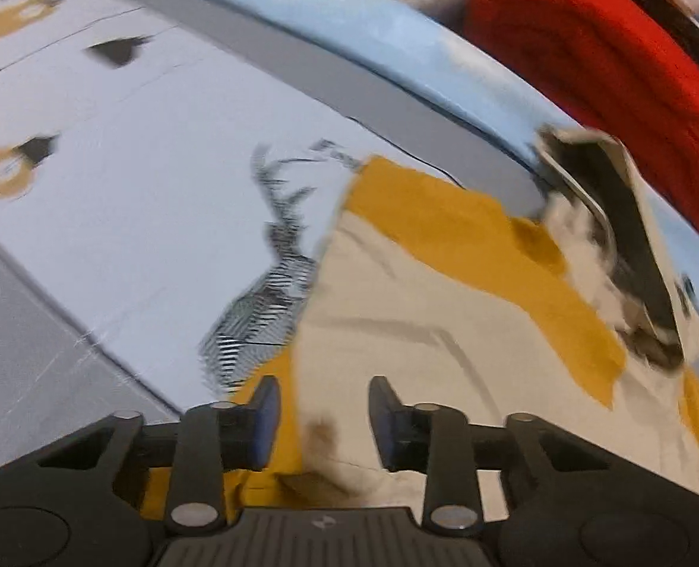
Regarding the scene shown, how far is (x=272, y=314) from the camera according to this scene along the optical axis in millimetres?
294

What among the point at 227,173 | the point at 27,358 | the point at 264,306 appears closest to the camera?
the point at 27,358

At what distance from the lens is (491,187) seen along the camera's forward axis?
47.1cm

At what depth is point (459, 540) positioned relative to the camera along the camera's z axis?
0.182 ft

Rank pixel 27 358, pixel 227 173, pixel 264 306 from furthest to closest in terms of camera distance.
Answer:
pixel 227 173 > pixel 264 306 > pixel 27 358

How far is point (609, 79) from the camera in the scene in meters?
0.552

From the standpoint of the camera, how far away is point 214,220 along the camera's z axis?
317 millimetres

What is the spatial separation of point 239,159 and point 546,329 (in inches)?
11.30

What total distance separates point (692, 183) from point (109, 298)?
830mm

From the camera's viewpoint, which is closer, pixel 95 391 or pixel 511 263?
pixel 95 391

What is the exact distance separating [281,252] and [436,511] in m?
0.274

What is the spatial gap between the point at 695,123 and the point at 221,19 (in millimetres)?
728

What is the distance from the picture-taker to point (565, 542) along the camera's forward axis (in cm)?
5.1

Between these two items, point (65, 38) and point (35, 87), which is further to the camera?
point (65, 38)

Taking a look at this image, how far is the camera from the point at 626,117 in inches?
22.73

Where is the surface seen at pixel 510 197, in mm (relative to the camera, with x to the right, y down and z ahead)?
(184, -97, 475)

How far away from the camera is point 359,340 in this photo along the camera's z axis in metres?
0.266

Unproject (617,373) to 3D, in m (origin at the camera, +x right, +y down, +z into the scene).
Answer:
(0.235, 0.079, 0.330)

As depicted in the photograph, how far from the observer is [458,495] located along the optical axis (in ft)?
0.220

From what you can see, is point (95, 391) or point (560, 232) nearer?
point (95, 391)

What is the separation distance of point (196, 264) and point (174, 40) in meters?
0.306

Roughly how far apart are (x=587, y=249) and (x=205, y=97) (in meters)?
0.396

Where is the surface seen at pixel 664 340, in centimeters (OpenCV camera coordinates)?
(32.5, 5.9, 36.8)
